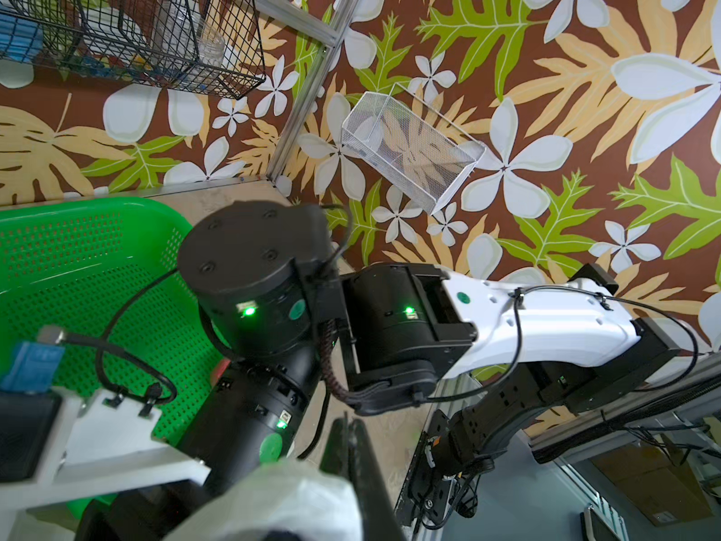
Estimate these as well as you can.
**Question:** Quick one: depth of pixel x=215, y=39? Reply in plain English.
**Answer:** Pixel x=215, y=39 sits about 0.470 m away.

**Question:** Tell me how far into the scene pixel x=159, y=47 sits, measured from the camera. Reply in plain English.
**Answer:** 0.436 m from the camera.

**Question:** depth of pixel x=622, y=413
Reply in plain English.
**Answer:** Close to 0.674 m.

**Question:** More than 0.9 m between the camera and pixel x=125, y=209?
**Answer:** no

**Question:** Give me the range from the camera to pixel x=188, y=357. Reply in plain English.
**Answer:** I'd estimate 0.452 m.

**Question:** is pixel x=587, y=367 further away than 0.1 m from cam
**Answer:** yes

